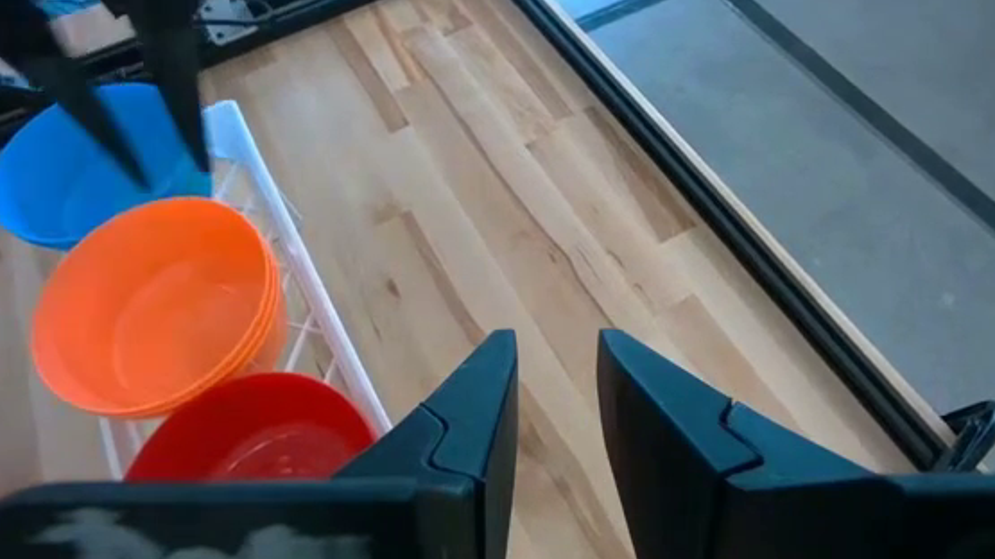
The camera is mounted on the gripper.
How far in front of the tool tip does the red bowl at (268,429) sit along the gripper's axis, ignoring sideways offset?
1. 0.15 meters
2. 0.08 meters
3. 0.30 meters
=> 1. 0.15 meters
How far in front of the tool tip does the blue bowl at (60,187) sit along the gripper's axis, ignoring sideways offset?
1. 0.27 meters
2. 0.12 meters
3. 0.03 meters
4. 0.06 meters
=> 1. 0.27 meters
How far in front of the tool tip does the orange bowl at (160,316) sit along the gripper's axis, ignoring sideways offset?
1. 0.21 meters
2. 0.13 meters
=> 1. 0.21 meters
Operator check: the blue bowl at (60,187) left or right of TCP?
1. right
2. left
=> 2. left
If I want the jaws centered on the red bowl at (268,429) vertically in the wrist view, how far up or down do I go?
1. up by 0.13 meters
2. down by 0.13 meters
=> 2. down by 0.13 meters
